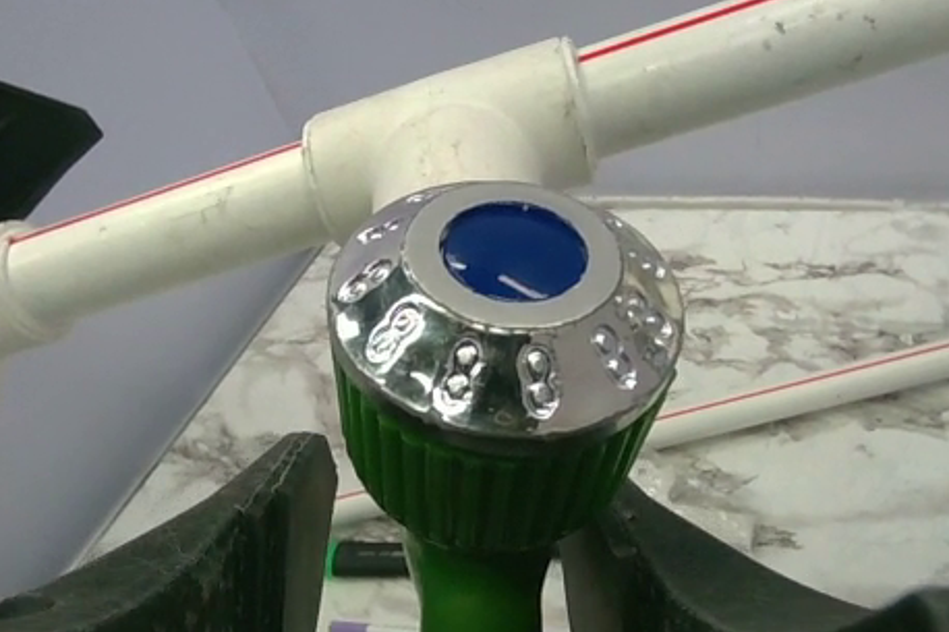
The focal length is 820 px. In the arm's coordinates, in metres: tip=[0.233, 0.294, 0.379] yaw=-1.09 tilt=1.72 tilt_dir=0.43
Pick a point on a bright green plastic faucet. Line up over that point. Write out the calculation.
Bright green plastic faucet: at (508, 318)
Where the gripper would land: below the image
Gap right in the image ≈ 0.028 m
Gap up in the image ≈ -0.036 m, ignoring height (the point only appears above the landing spot because of the viewpoint)
Image right, in the arm's axes = (cos(yaw), sin(yaw)) = (cos(-1.09), sin(-1.09)) = (0.462, -0.887)
Image up, in the arm's axes = (-sin(yaw), cos(yaw)) = (0.887, 0.462)
Move = gap right × image right + gap up × image up = 0.028 × (0.462, -0.887) + (-0.036) × (0.887, 0.462) = (-0.019, -0.041) m
Goal = tip + move = (0.233, 0.294) + (-0.019, -0.041) = (0.214, 0.253) m
Distance to move = √((-0.019)² + (-0.041)²) = 0.045 m
Already lined up (within 0.02 m)? 0.045 ≥ 0.02, so no
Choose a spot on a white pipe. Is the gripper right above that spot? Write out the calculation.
White pipe: at (916, 1)
Where the gripper would land: below the image
Gap right in the image ≈ 0.110 m
Gap up in the image ≈ 0.068 m
Image right, in the arm's axes = (cos(yaw), sin(yaw)) = (cos(-1.09), sin(-1.09)) = (0.462, -0.887)
Image up, in the arm's axes = (-sin(yaw), cos(yaw)) = (0.887, 0.462)
Move = gap right × image right + gap up × image up = 0.110 × (0.462, -0.887) + 0.068 × (0.887, 0.462) = (0.111, -0.066) m
Goal = tip + move = (0.233, 0.294) + (0.111, -0.066) = (0.344, 0.228) m
Distance to move = √(0.111² + (-0.066)²) = 0.129 m
Lined up (within 0.02 m)? 0.129 ≥ 0.02, so no
